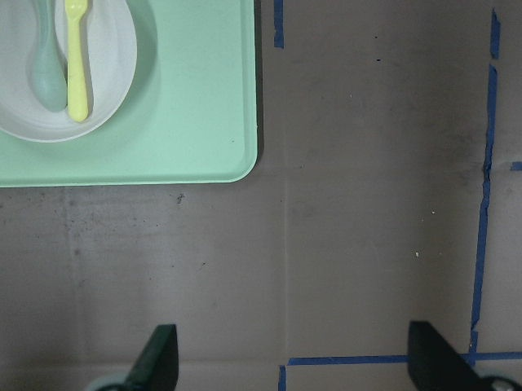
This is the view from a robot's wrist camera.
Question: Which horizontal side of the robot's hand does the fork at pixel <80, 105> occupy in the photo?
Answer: left

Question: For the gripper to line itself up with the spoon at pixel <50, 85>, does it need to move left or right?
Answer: left

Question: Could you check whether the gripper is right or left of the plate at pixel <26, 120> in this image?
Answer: right

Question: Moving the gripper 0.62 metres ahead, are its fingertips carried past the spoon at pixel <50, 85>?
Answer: yes

